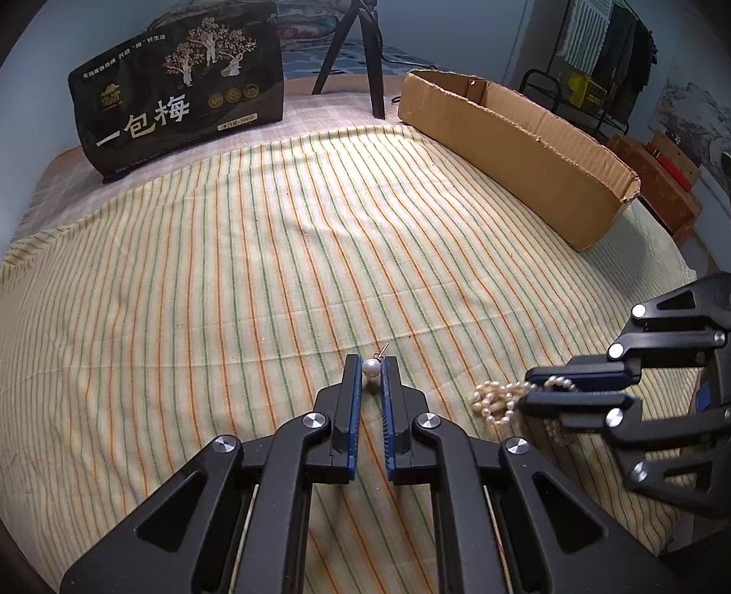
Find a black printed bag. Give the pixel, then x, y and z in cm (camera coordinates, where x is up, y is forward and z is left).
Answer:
(180, 84), at (21.2, 18.4, 18.8)

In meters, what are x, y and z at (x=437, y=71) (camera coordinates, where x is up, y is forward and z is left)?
(0.276, 0.266, -0.088)

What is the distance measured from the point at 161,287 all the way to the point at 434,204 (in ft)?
0.636

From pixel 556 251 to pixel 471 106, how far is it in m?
0.142

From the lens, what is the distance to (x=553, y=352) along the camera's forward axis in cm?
14.2

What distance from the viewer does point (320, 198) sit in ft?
0.639

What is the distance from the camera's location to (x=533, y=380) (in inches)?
4.67

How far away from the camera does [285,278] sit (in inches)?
6.05

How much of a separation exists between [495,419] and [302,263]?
13.2cm

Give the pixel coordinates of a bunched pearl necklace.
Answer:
[497,400]

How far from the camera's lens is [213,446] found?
0.212ft

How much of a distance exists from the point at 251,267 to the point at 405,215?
0.106 metres

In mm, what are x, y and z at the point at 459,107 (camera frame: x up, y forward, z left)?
(169, 208, -84)

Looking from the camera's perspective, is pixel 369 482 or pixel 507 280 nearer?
pixel 369 482

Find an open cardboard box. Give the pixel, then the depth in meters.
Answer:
(522,145), 0.182 meters

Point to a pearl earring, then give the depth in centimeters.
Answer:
(371,368), 12.2 centimeters

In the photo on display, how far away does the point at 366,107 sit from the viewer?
0.322m

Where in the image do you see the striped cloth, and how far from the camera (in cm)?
[273,257], 16.1 cm

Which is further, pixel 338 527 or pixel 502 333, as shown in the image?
pixel 502 333

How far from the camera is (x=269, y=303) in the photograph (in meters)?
0.144

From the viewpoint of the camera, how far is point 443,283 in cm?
16.1

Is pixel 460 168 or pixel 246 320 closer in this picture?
pixel 246 320
